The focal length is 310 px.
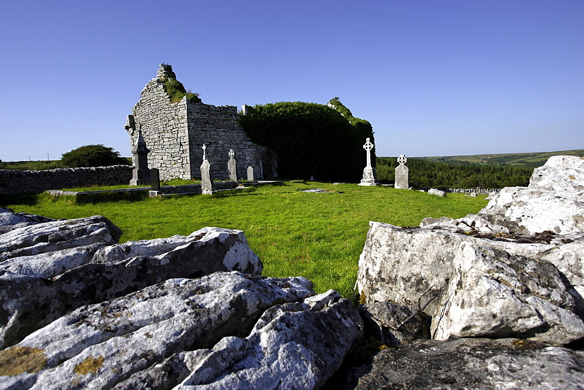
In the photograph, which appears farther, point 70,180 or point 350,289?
point 70,180

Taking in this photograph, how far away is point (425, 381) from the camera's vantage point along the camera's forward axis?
1.77 m

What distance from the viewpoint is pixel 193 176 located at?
21.7 meters

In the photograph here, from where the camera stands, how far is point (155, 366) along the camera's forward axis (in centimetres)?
154

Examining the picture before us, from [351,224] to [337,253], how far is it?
252cm

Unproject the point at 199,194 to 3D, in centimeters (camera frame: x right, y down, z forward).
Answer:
(-441, -4, 1466)

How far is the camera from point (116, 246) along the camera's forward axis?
2.53 meters

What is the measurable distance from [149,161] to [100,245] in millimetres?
24412

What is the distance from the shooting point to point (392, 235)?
3010 millimetres

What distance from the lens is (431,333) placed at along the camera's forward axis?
8.20 ft

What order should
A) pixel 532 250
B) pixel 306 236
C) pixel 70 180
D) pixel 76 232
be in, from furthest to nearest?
pixel 70 180 → pixel 306 236 → pixel 76 232 → pixel 532 250

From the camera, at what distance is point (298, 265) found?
191 inches

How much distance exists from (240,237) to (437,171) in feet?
120

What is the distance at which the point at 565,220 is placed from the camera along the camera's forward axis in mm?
2924

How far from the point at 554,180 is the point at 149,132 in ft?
84.1

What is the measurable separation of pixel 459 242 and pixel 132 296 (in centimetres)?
259

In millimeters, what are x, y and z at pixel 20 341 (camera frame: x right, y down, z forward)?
(-1594, 858, 1806)

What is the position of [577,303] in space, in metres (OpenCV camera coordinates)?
(1.96, 0.75, 2.11)

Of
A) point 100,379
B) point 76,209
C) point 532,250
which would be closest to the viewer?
point 100,379

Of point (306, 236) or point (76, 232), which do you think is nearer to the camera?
point (76, 232)

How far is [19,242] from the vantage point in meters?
2.66

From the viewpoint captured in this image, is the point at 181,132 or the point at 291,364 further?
the point at 181,132

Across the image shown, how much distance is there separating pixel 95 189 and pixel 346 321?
14796 millimetres
